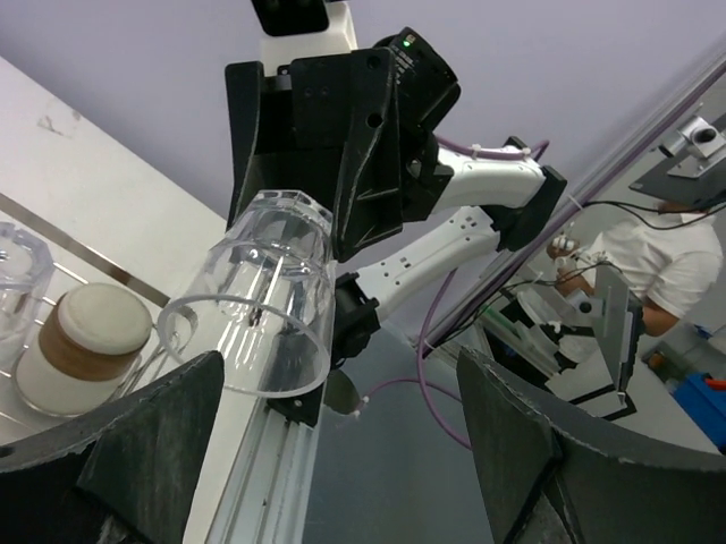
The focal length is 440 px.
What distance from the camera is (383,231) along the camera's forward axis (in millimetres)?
248

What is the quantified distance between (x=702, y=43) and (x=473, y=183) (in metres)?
0.569

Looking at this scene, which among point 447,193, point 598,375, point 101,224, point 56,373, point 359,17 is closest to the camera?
point 56,373

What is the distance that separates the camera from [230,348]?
0.171m

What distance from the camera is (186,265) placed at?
2.051 feet

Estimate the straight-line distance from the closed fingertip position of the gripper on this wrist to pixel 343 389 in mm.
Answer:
520

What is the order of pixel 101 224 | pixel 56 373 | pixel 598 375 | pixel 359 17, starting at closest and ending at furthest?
pixel 56 373 → pixel 101 224 → pixel 359 17 → pixel 598 375

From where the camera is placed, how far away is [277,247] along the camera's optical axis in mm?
159

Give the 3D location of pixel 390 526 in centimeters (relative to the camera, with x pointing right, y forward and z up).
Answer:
(2.5, 52.3, -29.9)

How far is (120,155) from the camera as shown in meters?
0.712

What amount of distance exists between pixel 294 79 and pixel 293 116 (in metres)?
0.021

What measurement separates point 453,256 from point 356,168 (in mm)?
377

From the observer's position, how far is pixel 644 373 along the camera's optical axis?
9.592 feet

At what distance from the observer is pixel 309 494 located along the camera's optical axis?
0.476 m

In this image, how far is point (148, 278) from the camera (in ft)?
1.812

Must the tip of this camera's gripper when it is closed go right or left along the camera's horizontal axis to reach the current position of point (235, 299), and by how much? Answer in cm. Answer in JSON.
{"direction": "left", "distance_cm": 3.4}

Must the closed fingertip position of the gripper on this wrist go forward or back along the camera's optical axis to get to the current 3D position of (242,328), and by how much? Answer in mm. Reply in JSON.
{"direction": "forward", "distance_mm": 29}

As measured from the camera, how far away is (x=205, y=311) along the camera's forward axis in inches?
6.71

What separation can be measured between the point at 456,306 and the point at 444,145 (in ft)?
1.601

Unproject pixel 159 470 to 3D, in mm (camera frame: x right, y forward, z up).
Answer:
(-47, 97, -43)

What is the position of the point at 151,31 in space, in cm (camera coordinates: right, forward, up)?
(-35.7, 71.3, 39.9)

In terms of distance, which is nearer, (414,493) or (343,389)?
(414,493)

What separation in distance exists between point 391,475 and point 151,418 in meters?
0.556

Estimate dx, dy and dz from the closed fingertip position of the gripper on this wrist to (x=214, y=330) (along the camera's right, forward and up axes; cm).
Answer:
(-5.2, 2.2, 0.3)

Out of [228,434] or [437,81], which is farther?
[228,434]

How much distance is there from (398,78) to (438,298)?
0.636m

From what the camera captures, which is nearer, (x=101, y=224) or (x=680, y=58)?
(x=101, y=224)
